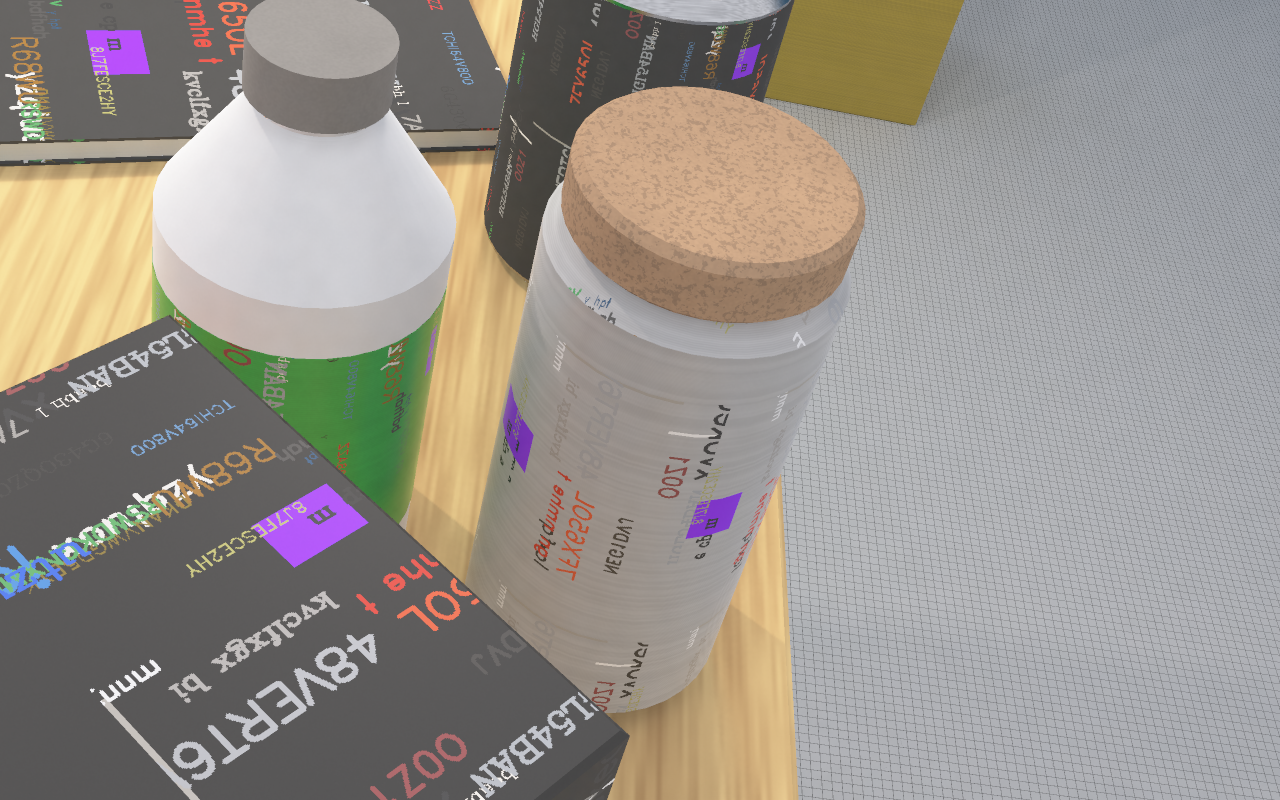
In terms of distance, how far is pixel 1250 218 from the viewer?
93.06 inches

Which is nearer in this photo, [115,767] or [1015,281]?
[115,767]

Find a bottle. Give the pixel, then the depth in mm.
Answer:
(314,241), 331 mm

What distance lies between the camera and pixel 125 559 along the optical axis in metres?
0.165

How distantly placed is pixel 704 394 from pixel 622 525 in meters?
0.042

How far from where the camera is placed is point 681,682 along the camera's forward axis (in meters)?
0.399

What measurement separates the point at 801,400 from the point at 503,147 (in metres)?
0.183

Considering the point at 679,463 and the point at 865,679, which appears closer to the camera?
the point at 679,463

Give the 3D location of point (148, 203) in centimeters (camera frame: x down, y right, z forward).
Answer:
(-5.9, -14.7, 49.7)

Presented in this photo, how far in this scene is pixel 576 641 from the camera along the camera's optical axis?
0.375 m

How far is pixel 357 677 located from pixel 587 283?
0.165 metres

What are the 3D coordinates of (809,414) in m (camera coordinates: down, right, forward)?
(0.016, 0.192, 1.880)

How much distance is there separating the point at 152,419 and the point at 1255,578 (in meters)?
1.828

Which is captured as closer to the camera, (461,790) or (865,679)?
(461,790)

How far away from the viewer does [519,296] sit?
502 mm

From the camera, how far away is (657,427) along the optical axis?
1.071 feet

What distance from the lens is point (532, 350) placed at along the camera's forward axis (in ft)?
1.111

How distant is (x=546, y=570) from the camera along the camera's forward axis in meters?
0.364
